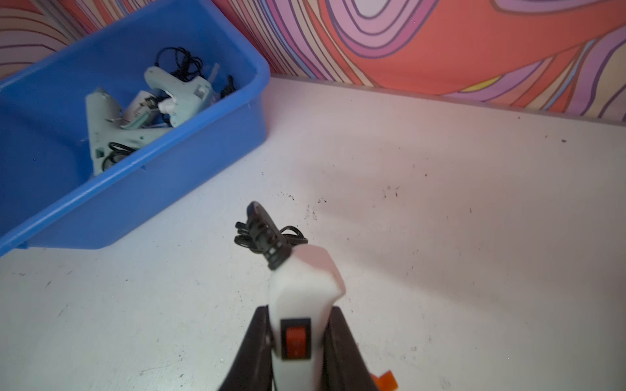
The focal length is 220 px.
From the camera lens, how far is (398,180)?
1.111ft

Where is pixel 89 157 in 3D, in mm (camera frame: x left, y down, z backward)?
(425, -71, -438)

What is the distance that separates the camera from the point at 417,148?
1.171 ft

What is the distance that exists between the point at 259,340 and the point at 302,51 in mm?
483

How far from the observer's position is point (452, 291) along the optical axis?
0.890 ft

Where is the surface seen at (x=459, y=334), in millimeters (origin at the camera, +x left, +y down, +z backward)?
(-182, 150, -253)

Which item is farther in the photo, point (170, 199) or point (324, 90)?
point (324, 90)

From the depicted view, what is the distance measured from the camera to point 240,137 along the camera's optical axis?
13.49 inches

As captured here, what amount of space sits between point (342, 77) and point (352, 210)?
28.0 centimetres

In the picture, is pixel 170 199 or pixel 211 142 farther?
pixel 170 199

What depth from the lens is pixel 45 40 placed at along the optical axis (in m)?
0.546

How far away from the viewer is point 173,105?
358 millimetres

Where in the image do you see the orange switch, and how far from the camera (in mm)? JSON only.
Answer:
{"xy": [296, 339], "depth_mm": 82}

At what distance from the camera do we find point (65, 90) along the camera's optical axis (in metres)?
0.399

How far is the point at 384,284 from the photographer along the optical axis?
0.284m

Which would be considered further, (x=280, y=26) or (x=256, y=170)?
(x=280, y=26)

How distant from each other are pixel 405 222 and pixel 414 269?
0.060 m

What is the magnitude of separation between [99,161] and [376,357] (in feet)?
1.540
